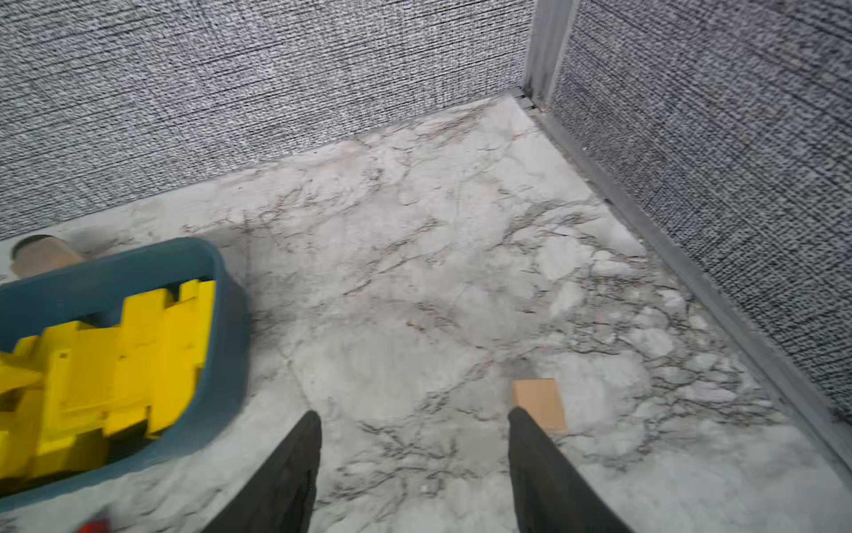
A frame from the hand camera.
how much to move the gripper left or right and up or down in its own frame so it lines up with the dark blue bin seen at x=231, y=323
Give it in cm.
Left: 15.2 cm, down: 6.6 cm
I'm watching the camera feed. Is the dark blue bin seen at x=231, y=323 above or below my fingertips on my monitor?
Above
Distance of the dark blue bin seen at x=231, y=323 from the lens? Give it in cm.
24.6 cm
